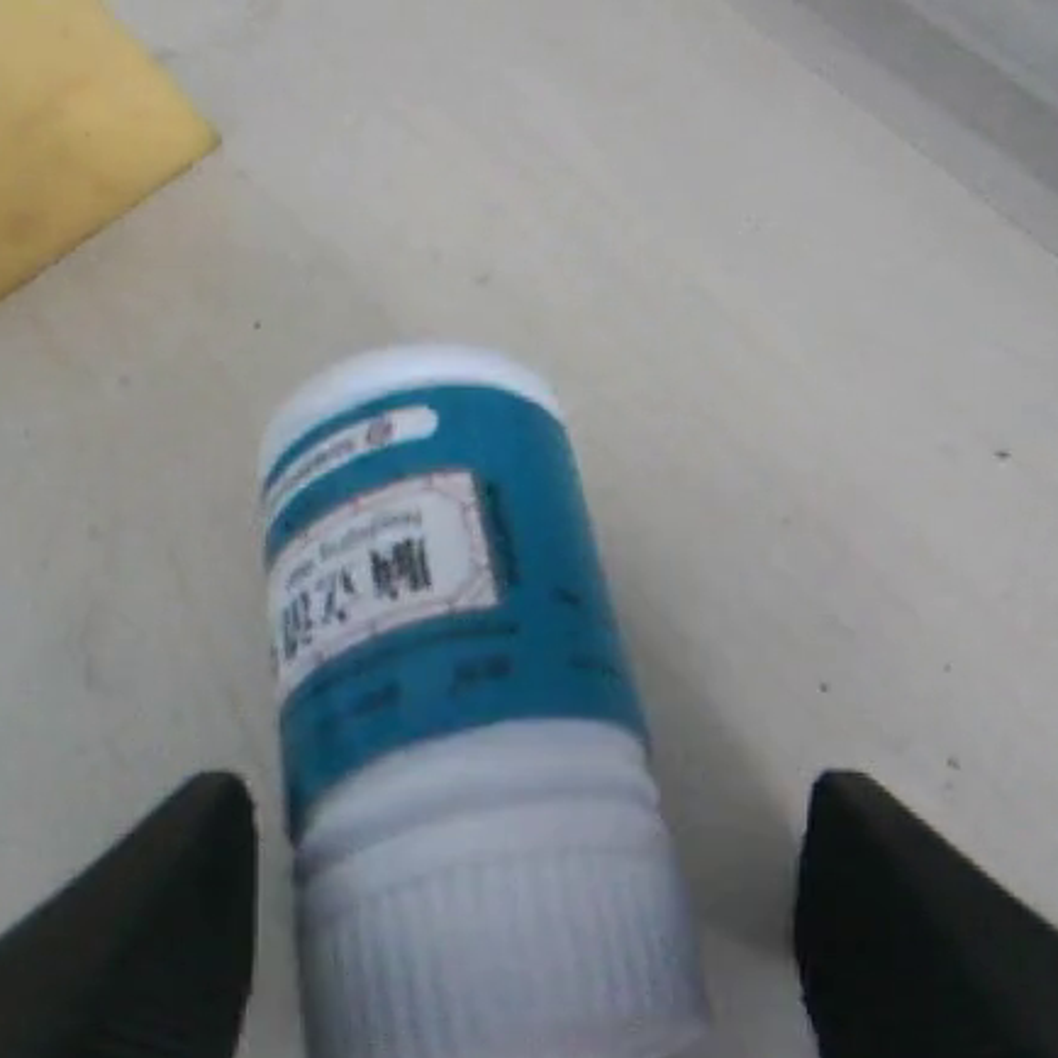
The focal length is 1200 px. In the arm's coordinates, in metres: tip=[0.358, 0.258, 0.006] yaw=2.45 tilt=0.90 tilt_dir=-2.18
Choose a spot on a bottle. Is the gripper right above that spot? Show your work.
Bottle: pixel (498, 927)
Where the gripper would land: (531, 854)
Offset right in the picture ≈ -0.001 m
Offset up in the picture ≈ -0.011 m
Picture right, in the arm's axes = (cos(yaw), sin(yaw)) = (cos(2.45), sin(2.45)) = (-0.770, 0.638)
Picture up, in the arm's axes = (-sin(yaw), cos(yaw)) = (-0.638, -0.770)
Move = offset right * picture right + offset up * picture up = -0.001 * (-0.770, 0.638) + (-0.011) * (-0.638, -0.770) = (0.008, 0.008) m
Goal = tip + move = (0.358, 0.258) + (0.008, 0.008) = (0.366, 0.266) m
Length of the move = sqrt(0.008^2 + 0.008^2) = 0.011 m
Lined up (within 0.02 m)? 0.011 < 0.02, so yes
